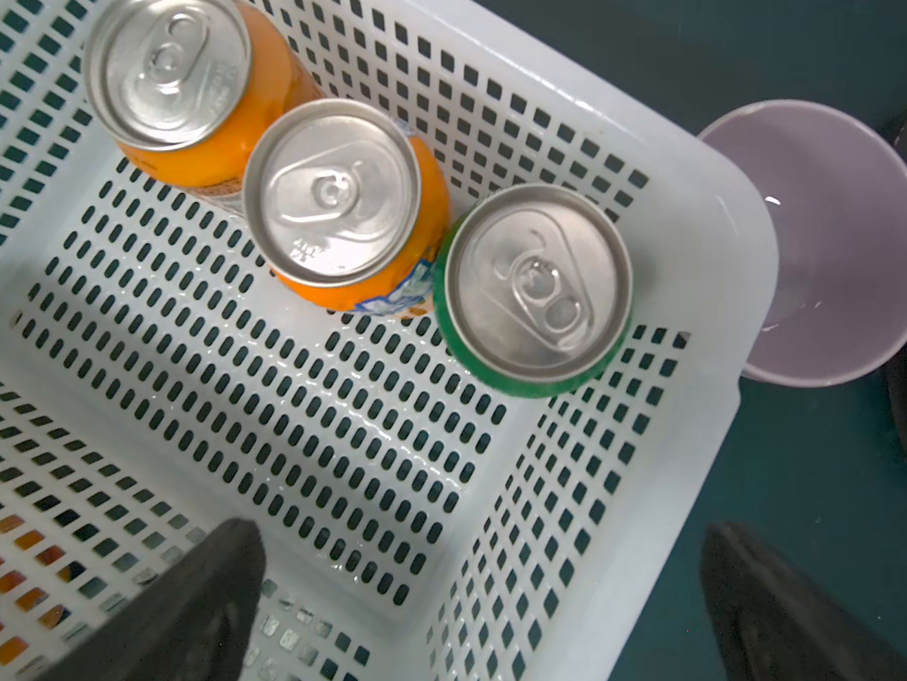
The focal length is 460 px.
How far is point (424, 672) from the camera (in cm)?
19.6
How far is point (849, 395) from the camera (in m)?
0.25
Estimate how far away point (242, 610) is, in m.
0.09
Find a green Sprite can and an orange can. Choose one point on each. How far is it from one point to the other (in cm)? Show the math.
Green Sprite can: at (534, 270), depth ~ 13.8 cm
Orange can: at (195, 73), depth ~ 14.7 cm
Offset in the image plane ~ 12.2 cm
Depth offset = 14.7 - 13.8 = 0.9 cm
Distance = sqrt(offset in the image plane**2 + depth offset**2) = sqrt(12.2**2 + 0.9**2) = 12.2 cm
